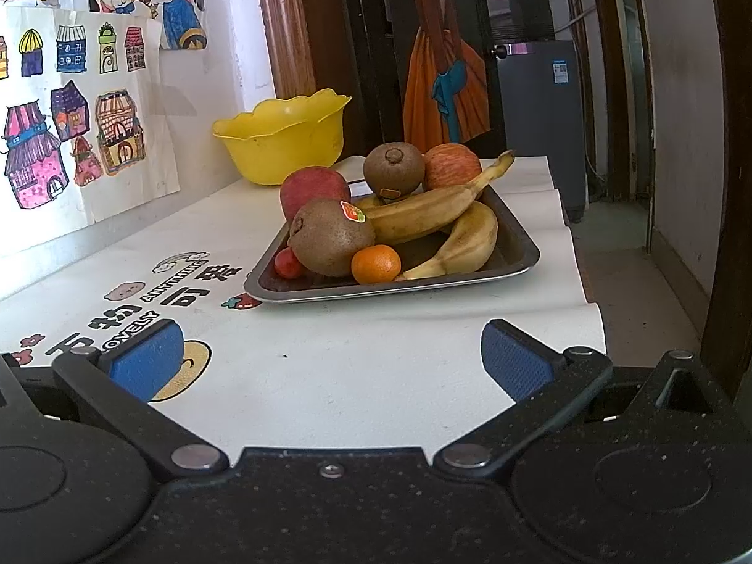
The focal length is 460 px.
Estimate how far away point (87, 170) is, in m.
0.491
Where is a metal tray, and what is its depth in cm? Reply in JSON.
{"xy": [513, 256], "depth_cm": 30.2}
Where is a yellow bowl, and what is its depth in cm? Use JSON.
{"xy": [284, 136], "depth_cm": 62.2}
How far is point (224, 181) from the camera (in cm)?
75.7
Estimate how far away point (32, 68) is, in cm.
41.2
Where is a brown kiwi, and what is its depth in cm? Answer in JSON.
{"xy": [328, 234], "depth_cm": 32.2}
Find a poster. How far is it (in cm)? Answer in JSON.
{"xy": [44, 131], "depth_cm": 43.3}
